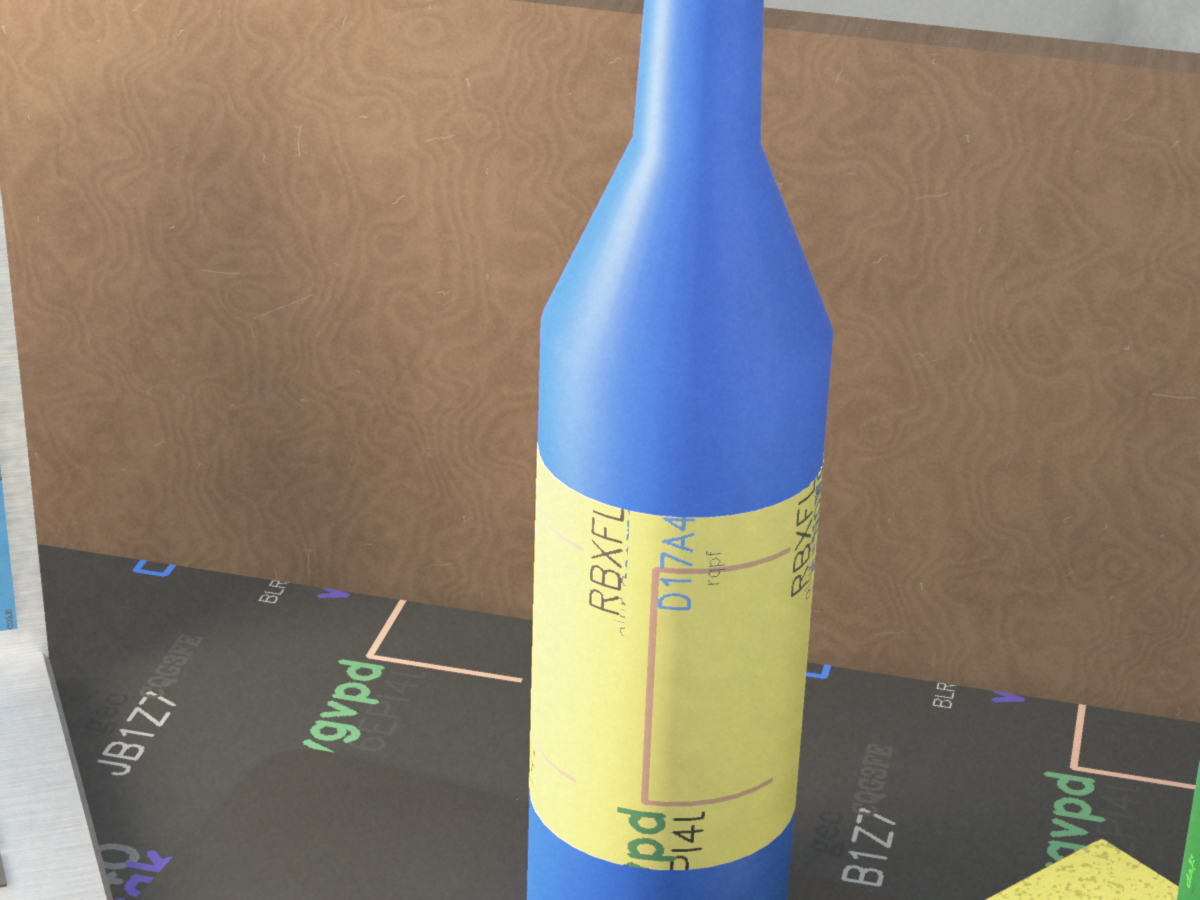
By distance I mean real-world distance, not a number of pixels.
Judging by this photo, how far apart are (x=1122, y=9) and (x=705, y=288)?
3.839m

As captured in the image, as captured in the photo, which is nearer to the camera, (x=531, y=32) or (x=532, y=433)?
(x=531, y=32)

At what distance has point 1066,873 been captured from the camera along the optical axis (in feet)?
2.406

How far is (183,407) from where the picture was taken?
0.936 meters

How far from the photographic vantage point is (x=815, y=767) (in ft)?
2.729

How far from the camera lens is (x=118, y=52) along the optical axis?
87.9 cm

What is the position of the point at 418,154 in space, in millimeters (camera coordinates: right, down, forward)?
(-61, -99, 870)

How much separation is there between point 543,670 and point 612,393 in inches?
3.79

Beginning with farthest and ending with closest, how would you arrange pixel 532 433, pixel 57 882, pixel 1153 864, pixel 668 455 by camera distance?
pixel 532 433
pixel 1153 864
pixel 57 882
pixel 668 455

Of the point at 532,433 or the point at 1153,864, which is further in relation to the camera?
the point at 532,433

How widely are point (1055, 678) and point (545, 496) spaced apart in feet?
0.934

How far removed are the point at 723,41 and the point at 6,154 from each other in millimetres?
366

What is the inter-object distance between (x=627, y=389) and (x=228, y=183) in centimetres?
28.9

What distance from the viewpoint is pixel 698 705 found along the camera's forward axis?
2.253ft

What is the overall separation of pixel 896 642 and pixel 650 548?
265mm

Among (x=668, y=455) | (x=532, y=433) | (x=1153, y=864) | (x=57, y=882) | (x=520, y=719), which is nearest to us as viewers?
(x=668, y=455)

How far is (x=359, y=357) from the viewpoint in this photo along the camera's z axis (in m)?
0.910

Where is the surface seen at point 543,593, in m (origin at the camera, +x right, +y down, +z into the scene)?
(-0.015, 0.038, 0.698)

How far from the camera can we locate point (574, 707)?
27.52 inches

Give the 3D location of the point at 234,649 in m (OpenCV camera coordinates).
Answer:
(-0.124, 0.068, 0.883)

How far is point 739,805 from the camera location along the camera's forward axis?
707mm

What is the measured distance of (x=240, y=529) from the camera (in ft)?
3.131
